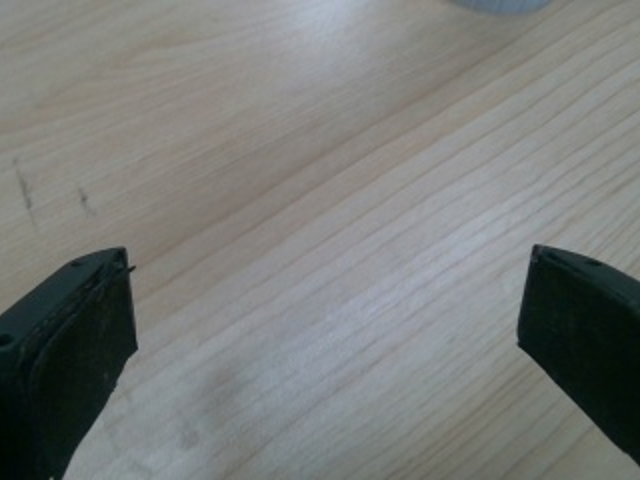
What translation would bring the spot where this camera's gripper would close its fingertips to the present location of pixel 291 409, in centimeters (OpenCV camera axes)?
(-0.7, 4.3, 1.6)

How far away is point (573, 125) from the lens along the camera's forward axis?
0.588 ft

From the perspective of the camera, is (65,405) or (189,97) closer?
(65,405)

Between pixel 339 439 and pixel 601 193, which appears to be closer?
pixel 339 439

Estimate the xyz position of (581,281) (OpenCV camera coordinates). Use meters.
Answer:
(0.045, 0.007, 0.080)

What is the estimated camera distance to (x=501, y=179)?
168 millimetres

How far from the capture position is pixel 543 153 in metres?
0.17

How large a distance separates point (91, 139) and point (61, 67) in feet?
0.17

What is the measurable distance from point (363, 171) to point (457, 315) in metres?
0.06

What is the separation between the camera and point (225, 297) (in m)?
0.15

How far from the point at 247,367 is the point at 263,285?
2.8 centimetres

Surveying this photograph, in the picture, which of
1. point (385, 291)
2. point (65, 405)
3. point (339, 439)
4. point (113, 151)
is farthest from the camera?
point (113, 151)

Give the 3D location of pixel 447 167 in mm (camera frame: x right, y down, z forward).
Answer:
(48, -28, 171)

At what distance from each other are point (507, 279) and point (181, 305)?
0.11 metres

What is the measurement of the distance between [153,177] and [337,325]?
0.09 metres

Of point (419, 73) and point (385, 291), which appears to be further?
point (419, 73)

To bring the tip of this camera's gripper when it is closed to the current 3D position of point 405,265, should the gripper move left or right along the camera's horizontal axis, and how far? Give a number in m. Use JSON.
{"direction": "right", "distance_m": 0.030}

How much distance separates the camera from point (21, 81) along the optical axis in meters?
0.20

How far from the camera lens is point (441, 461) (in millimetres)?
125

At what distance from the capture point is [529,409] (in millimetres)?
131

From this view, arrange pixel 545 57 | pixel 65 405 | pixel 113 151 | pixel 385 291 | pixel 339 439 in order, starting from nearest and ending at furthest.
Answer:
pixel 65 405 < pixel 339 439 < pixel 385 291 < pixel 113 151 < pixel 545 57

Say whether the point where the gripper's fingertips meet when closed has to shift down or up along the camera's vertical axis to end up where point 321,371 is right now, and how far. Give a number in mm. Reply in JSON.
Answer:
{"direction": "down", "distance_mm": 33}

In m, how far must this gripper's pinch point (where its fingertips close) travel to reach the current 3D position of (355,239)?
0.04

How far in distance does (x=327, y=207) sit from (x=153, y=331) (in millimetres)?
76

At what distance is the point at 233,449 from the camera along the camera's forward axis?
125 mm

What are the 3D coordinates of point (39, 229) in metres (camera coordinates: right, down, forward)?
(-0.109, -0.004, 0.159)

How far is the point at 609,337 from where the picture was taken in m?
0.08
